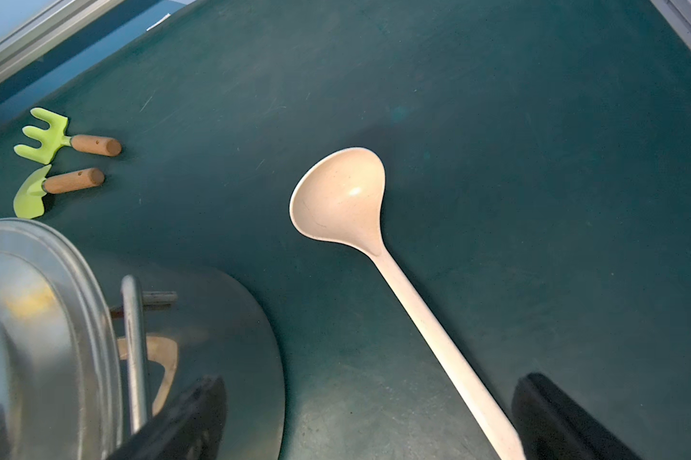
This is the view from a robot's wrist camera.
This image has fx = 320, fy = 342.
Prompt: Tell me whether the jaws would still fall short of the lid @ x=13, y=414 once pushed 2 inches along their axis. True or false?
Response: false

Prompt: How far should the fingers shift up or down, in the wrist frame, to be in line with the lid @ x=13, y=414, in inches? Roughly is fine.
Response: 2 inches down

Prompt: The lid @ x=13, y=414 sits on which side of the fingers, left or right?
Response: left

